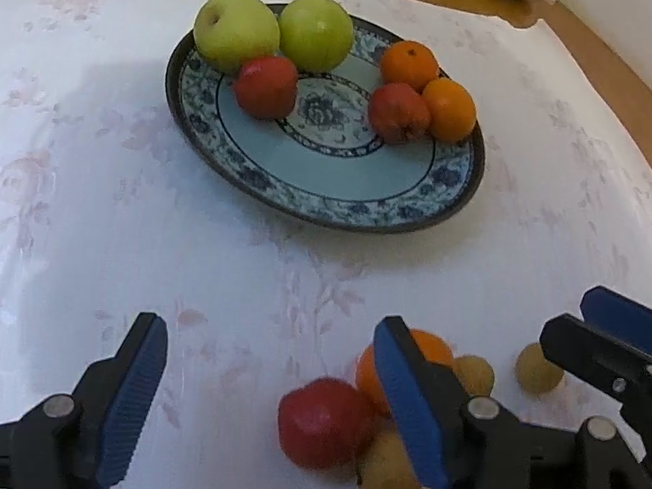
Which way, closer to the camera or farther from it, must the red fruit at x=326, y=423 be carried to arrive at the blue patterned plate at x=318, y=165?
1: closer
2: farther

2

To get to the white flowered cloth at x=27, y=199, must the small red apple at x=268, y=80 move right or left in the picture?
1: right
2: left

2

is a 4 cm opening between the fingers wide enough for the small red apple?
1: No
2: Yes

2

What horizontal direction, left or right, takes the white flowered cloth at x=27, y=199 to the red fruit at x=326, y=423 in this picture?
1: left
2: right

2

Does sliding the red fruit at x=326, y=423 across to the small red apple bring it closer to the camera or take it farther from the camera?
1: farther
2: closer

1

